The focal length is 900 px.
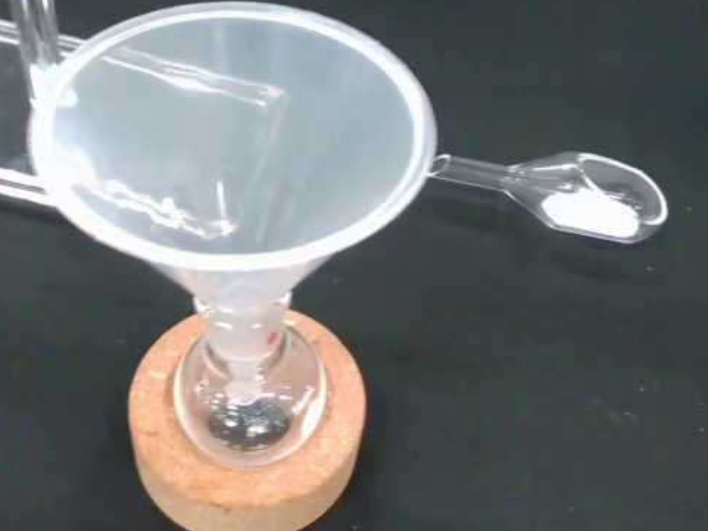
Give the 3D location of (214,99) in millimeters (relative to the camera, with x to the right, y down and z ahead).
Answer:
(-39, -46, 249)

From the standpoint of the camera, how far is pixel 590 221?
1.337 feet

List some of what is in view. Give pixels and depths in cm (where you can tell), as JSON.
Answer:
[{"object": "cork ring", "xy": [186, 487]}, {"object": "small flask", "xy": [253, 399], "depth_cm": 29.1}, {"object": "weighing funnel", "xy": [588, 199], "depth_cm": 41.6}]

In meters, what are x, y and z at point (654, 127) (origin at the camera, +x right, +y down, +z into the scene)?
(0.151, -0.070, 0.458)

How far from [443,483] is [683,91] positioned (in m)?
0.271

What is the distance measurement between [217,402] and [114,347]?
0.234ft

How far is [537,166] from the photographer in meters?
0.421

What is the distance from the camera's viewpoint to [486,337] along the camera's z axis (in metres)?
0.363

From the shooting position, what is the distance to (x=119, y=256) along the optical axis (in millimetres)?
370

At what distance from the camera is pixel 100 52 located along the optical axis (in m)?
0.231

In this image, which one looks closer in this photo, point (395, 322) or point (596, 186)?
point (395, 322)

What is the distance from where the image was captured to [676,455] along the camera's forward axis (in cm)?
34.0

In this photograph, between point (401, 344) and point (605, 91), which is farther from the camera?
point (605, 91)

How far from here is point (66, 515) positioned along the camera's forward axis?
301 millimetres

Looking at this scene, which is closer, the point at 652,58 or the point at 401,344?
the point at 401,344

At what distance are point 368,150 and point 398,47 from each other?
0.832 ft

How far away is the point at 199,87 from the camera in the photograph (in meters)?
0.248

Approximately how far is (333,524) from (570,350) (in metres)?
0.122
